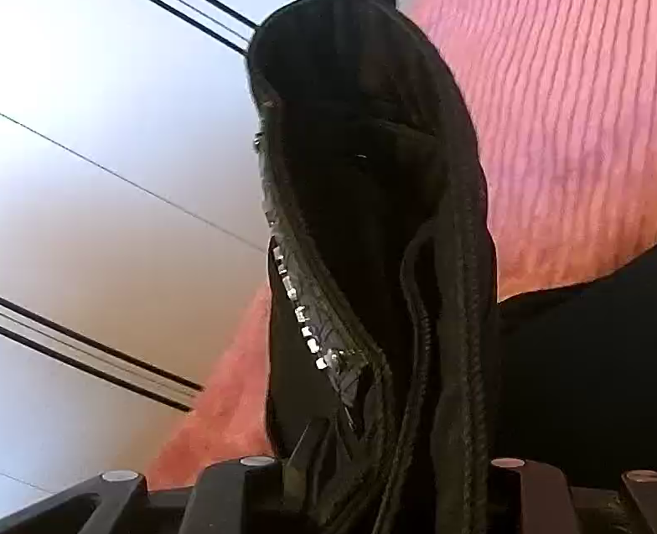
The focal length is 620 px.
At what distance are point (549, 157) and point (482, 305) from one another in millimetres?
356

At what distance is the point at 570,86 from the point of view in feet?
1.378

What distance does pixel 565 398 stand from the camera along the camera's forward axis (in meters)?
0.281

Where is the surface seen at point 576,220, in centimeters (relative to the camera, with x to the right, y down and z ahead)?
(15.5, -3.0, 36.9)

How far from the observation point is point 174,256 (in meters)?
1.431

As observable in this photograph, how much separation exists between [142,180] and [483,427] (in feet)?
4.489

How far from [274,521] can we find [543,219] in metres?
0.348

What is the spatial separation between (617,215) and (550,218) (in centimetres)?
5.5

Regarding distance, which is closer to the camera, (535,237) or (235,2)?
(535,237)

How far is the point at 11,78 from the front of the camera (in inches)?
47.02

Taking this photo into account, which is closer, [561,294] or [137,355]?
[561,294]

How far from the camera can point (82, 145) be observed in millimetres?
1292

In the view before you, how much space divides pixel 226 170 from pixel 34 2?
603mm

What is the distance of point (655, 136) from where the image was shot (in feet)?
1.091

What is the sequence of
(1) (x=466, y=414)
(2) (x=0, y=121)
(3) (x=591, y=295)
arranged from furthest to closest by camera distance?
(2) (x=0, y=121) > (3) (x=591, y=295) > (1) (x=466, y=414)

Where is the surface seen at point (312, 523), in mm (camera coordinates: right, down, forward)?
(-3, 41, 94)

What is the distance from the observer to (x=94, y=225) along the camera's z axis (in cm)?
133.9

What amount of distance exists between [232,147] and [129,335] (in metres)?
0.502

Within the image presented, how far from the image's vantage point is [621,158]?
1.159 ft

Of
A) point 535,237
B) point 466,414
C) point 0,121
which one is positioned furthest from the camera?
point 0,121

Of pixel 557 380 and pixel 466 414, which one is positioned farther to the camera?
pixel 557 380

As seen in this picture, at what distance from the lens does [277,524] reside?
92mm

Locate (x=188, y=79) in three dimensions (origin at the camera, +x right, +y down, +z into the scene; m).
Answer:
(-0.321, -0.425, 1.349)
